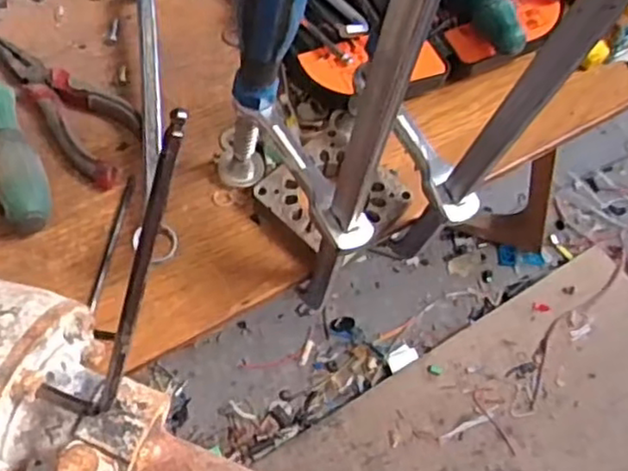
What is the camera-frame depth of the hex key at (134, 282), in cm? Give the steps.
Edges: (187, 113), (48, 401)
Physical size across the view: about 11.5 cm
Apparent size = sqrt((187 - 48)^2 + (401 - 113)^2) = 320 px
Focal length: about 680 px
Depth = focal length * physical size / apparent size = 680 * 11.5 / 320 = 24.4 cm
